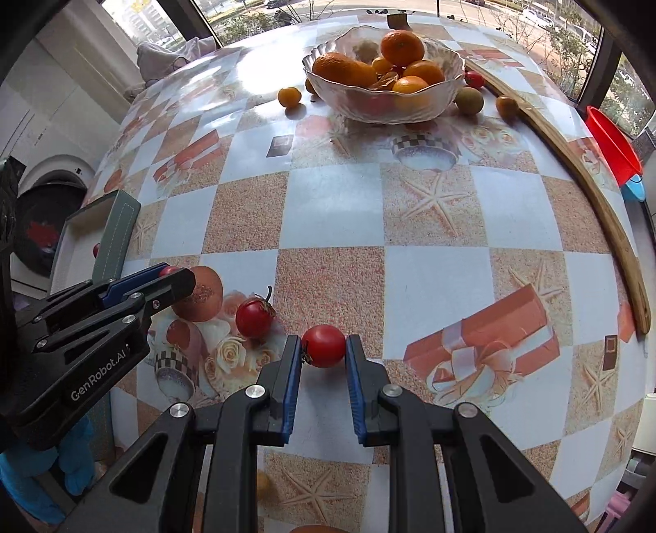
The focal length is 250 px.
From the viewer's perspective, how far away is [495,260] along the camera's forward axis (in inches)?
4.89

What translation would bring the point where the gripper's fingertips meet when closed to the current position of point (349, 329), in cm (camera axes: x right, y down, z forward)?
(1.4, -1.0, 0.7)

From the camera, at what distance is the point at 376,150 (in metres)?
0.16

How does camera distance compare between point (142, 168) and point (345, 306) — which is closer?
point (345, 306)

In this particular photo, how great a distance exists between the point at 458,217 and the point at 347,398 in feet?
0.41

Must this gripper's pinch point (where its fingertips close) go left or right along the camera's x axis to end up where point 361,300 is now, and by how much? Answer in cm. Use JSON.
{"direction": "right", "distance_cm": 2.1}

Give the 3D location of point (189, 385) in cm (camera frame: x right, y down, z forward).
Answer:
(-9.5, 7.5, 15.1)

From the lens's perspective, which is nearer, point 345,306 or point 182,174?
point 345,306

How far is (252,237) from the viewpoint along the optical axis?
16.7cm

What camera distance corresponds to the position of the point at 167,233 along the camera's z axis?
19.2cm

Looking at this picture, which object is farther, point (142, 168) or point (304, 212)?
point (142, 168)

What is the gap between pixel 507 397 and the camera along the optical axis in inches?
4.05

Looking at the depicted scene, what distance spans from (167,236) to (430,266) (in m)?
0.21

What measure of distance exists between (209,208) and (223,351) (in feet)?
0.37

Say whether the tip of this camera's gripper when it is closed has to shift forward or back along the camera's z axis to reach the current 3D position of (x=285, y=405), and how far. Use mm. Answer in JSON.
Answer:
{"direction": "back", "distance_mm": 57}

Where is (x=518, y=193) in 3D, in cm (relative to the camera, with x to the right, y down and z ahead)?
(13.8, -6.1, 12.8)

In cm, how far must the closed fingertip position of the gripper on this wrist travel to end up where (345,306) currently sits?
2.7

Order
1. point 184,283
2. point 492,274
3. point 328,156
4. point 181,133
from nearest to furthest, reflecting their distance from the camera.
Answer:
point 492,274
point 184,283
point 328,156
point 181,133

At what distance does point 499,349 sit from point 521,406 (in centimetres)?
4.0

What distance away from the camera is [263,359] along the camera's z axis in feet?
0.47

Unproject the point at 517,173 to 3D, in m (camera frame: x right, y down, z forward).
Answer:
(0.144, -0.079, 0.132)

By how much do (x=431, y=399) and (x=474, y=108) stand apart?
21.6cm

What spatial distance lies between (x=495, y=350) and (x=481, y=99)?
19.1cm

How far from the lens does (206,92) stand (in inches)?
10.12

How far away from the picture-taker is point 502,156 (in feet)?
0.45

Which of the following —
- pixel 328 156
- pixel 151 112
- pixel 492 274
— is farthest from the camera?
pixel 151 112

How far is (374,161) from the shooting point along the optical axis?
0.16 metres
